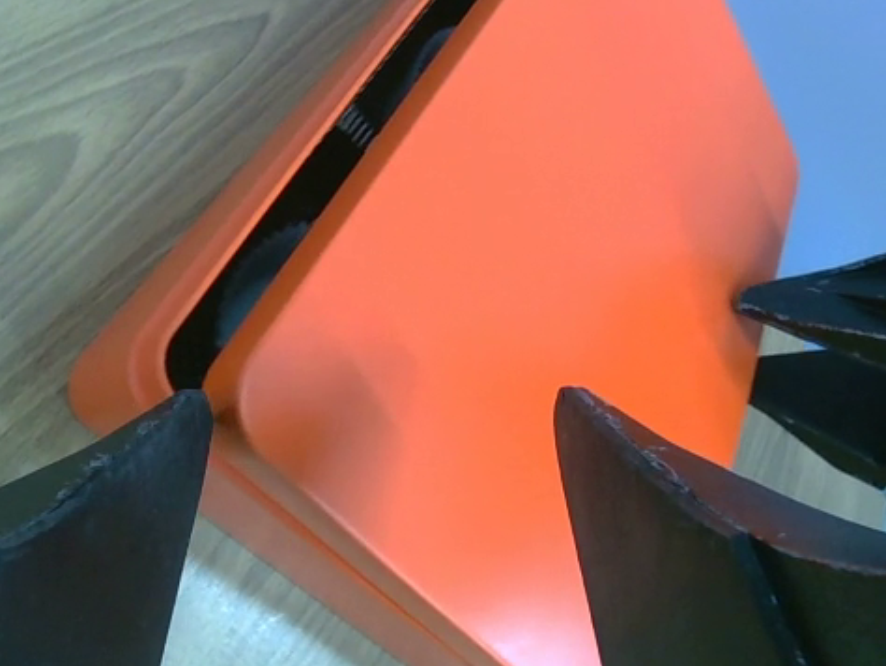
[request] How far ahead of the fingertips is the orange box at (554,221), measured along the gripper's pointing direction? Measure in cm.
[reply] 9 centimeters
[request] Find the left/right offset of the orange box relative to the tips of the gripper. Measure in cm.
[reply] right 5 centimeters
